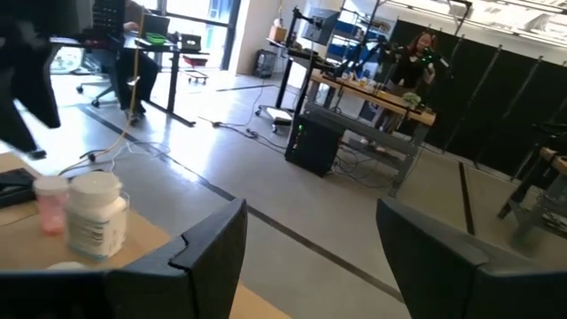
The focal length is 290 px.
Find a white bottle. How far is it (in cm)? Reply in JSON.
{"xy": [95, 206], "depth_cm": 26.7}
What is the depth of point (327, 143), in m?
2.696
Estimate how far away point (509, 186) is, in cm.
399.8
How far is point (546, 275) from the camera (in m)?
0.045
